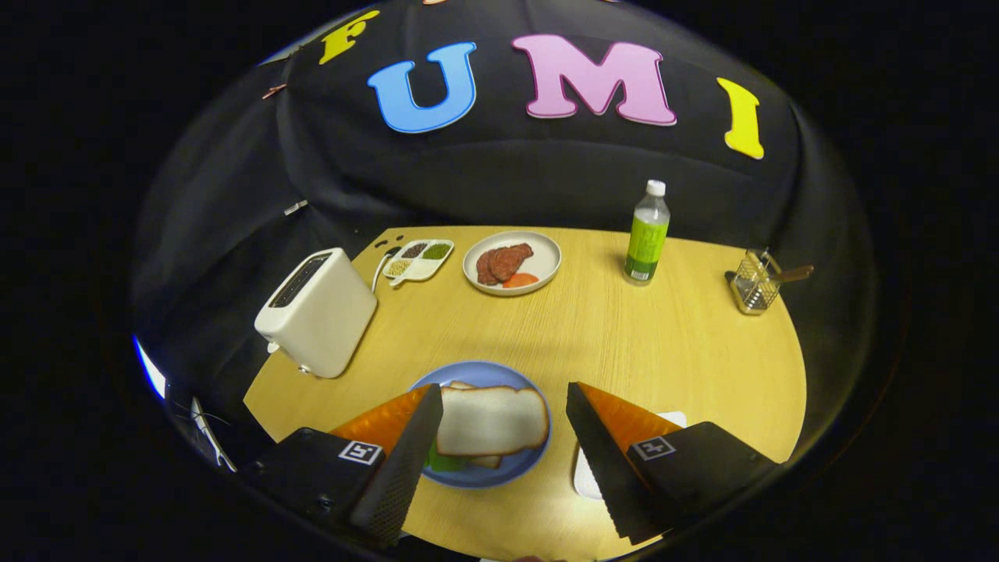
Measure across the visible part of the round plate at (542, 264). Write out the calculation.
Real span: about 19.9 cm
Edges: (463, 263), (559, 263)
Span in the image = 559 - 463 = 96 px
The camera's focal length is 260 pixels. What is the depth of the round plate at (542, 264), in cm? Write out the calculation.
Distance from the camera = focal length * real span / span in the image = 260 * 19.9 / 96 = 53.9 cm
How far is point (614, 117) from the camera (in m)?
0.404
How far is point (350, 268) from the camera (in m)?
0.397
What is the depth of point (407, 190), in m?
0.692
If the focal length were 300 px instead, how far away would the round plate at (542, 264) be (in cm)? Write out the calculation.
Distance from the camera = focal length * real span / span in the image = 300 * 19.9 / 96 = 62.2 cm
